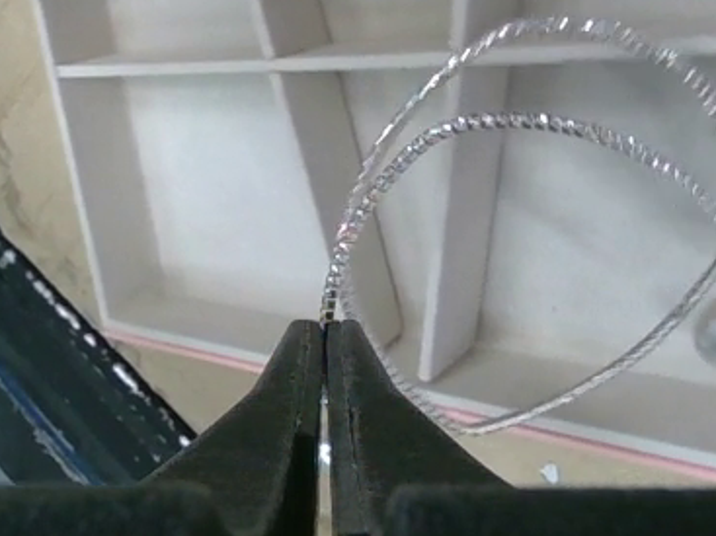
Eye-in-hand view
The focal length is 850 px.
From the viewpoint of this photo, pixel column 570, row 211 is 19.6 cm away.
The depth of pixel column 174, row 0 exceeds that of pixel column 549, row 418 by 5.1 cm.
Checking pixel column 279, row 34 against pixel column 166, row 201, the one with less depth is pixel column 279, row 34.
